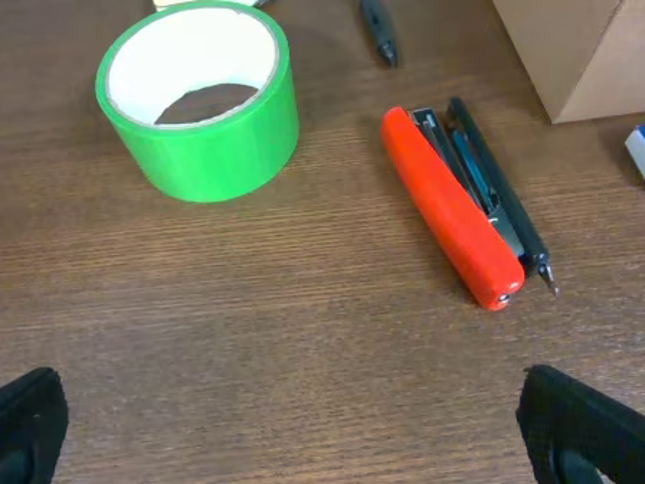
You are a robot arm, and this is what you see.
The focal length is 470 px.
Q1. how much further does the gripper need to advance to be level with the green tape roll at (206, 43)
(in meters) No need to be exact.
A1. 0.19 meters.

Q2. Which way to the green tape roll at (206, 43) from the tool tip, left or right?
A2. Left.

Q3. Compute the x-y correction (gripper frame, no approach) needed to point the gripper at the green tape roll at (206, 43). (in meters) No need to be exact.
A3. Left by 0.05 meters, up by 0.05 meters.

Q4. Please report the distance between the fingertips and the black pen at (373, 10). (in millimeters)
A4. 253 millimeters.

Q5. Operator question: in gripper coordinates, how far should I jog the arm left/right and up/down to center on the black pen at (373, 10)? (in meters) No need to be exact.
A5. Right by 0.04 meters, up by 0.07 meters.

